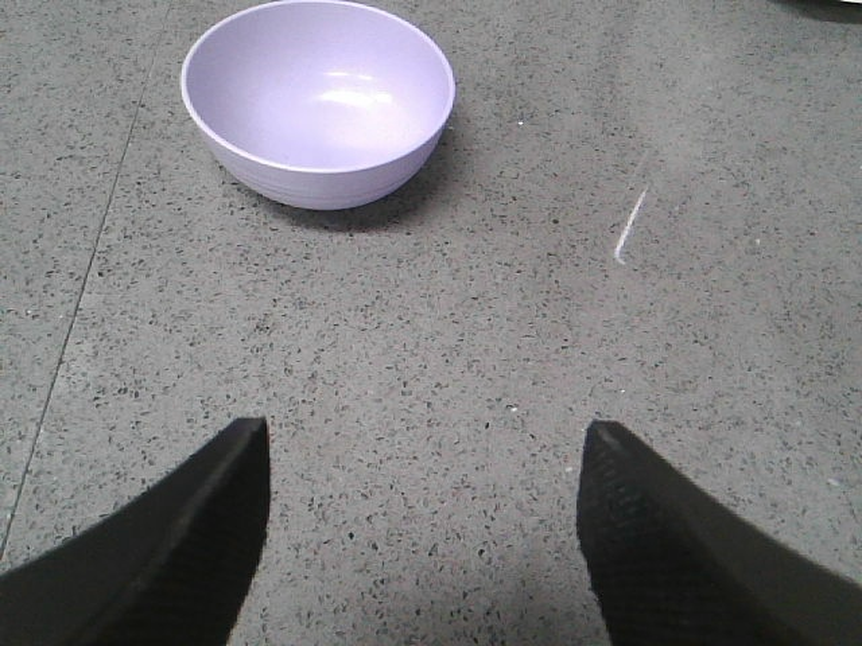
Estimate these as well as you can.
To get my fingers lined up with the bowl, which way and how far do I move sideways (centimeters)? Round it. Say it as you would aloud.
left six centimetres
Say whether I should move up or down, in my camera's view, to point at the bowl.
up
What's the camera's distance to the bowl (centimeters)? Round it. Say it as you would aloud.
thirty-nine centimetres
